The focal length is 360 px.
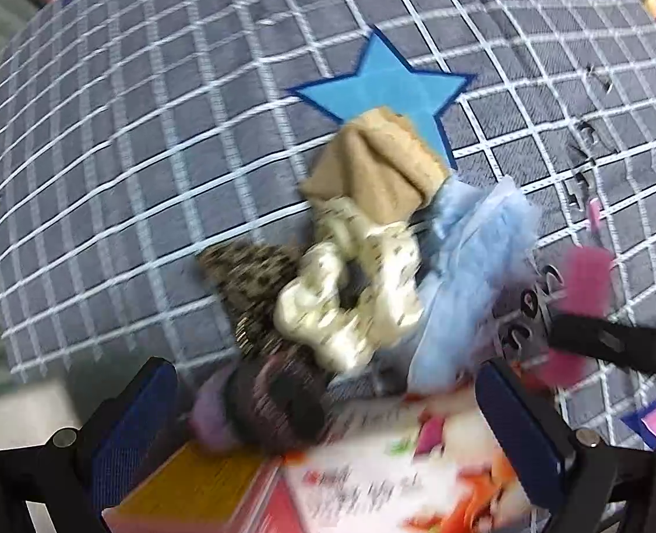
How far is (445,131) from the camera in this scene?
0.748 feet

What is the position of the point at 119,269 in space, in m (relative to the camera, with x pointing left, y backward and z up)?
(0.164, -0.247, -0.003)

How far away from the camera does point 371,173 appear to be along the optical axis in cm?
19.5

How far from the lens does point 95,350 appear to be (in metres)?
0.249

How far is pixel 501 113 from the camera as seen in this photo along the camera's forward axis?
0.223 meters

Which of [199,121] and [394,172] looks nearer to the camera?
[394,172]

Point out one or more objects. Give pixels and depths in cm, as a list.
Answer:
- bench cloth (172, 141): 24.5 cm
- carton (392, 490): 16.2 cm
- cream scrunchie (351, 299): 17.6 cm
- blue star (381, 85): 23.2 cm
- leopard-print scrunchie (247, 281): 20.1 cm
- dark maroon scrunchie (275, 396): 16.2 cm

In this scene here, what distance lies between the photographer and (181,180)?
0.244 m

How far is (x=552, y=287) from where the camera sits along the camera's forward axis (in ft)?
0.716

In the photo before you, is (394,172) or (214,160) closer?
(394,172)

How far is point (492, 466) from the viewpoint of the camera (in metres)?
0.157

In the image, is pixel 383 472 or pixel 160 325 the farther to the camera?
pixel 160 325

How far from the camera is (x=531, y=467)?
70mm

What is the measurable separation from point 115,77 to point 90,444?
1.038 ft

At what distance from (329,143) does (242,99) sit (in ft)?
0.275

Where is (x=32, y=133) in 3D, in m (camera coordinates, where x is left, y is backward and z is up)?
(0.311, -0.260, 0.138)

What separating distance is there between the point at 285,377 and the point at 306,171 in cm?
13.6

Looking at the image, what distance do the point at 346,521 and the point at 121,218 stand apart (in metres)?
0.265
